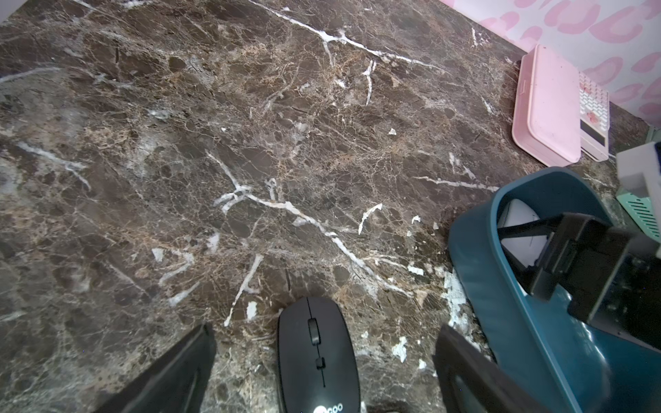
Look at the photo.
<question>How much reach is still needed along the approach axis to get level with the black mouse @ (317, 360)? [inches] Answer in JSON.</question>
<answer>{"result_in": 1.5}</answer>
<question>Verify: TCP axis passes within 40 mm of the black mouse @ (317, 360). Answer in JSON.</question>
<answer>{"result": false}</answer>
